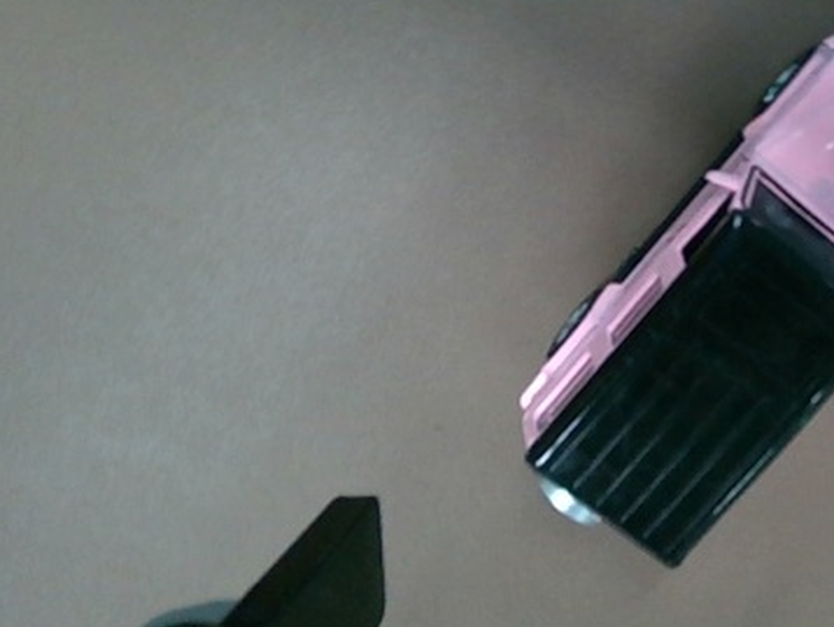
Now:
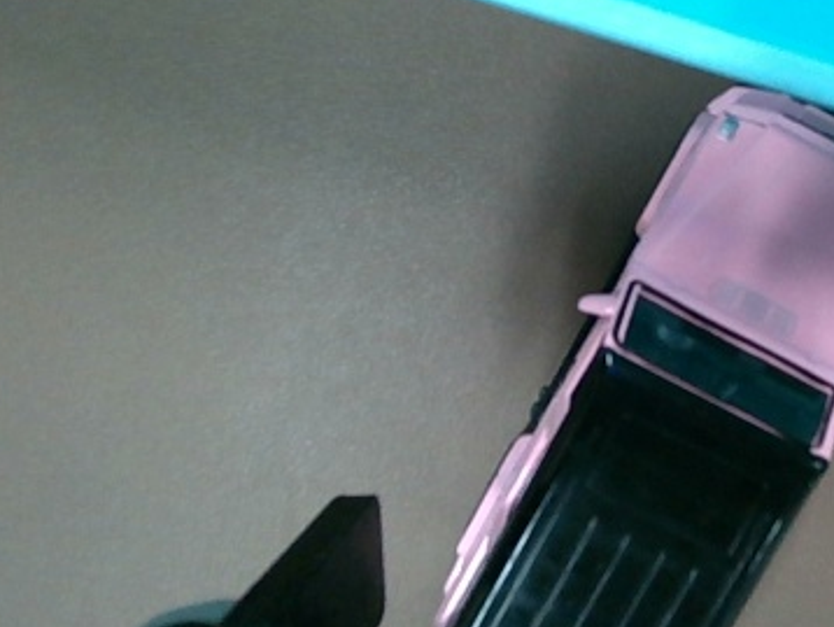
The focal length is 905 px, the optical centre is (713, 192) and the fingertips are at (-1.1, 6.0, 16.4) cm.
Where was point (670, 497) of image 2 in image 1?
[761, 336]
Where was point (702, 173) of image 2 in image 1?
[821, 92]
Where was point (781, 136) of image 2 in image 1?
out of view
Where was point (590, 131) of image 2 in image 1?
[718, 43]
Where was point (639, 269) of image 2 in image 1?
[758, 158]
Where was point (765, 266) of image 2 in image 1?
out of view
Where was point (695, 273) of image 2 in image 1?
[802, 170]
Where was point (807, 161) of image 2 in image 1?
out of view
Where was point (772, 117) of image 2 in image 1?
out of view
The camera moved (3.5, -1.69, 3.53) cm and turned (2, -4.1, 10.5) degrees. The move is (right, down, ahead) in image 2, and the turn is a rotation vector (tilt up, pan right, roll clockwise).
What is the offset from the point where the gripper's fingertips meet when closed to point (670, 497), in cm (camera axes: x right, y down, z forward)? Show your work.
Same point in image 1: (761, 336)
Lens distortion: small
Without the rotation = (761, 336) rotated by (-2, 4.1, -10.5) degrees = (855, 352)
Shift in x = 855 - 670 = 185 px
Pixels from centre = 855 - 713 = 142 px
Depth = (focal length * move right - pixels from centre * move ahead) / shift = (905 * 3.5 - 142 * 3.53) / 185 = (3167.5 - 501.26) / 185 = 2666.24 / 185 = 14.4 cm
Right of the camera = (x - centre x) * depth / focal length = (670 - 713) * 14.4 / 905 = -0.7 cm
Down from the camera = (y - centre y) * depth / focal length = (497 - 192) * 14.4 / 905 = 4.9 cm
From the fingertips = (right, down, depth) - fingertips = (-0.7, 4.9, 14.4) - (-1.1, 6.0, 16.4) = (0.4, -1.1, -2.0) cm
Between the fingers? maybe
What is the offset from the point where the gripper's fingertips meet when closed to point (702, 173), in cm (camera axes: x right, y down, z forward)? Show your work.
Same point in image 1: (821, 92)
Lens distortion: small
Without the rotation = (821, 92) rotated by (-2, 4.1, -10.5) degrees = (869, 99)
Shift in x = 869 - 702 = 167 px
Pixels from centre = 869 - 713 = 156 px
Depth = (focal length * move right - pixels from centre * move ahead) / shift = (905 * 3.5 - 156 * 3.53) / 167 = (3167.5 - 550.68) / 167 = 2616.82 / 167 = 15.7 cm
Right of the camera = (x - centre x) * depth / focal length = (702 - 713) * 15.7 / 905 = -0.2 cm
Down from the camera = (y - centre y) * depth / focal length = (173 - 192) * 15.7 / 905 = -0.3 cm
From the fingertips = (right, down, depth) - fingertips = (-0.2, -0.3, 15.7) - (-1.1, 6.0, 16.4) = (0.9, -6.3, -0.7) cm
Between the fingers? no
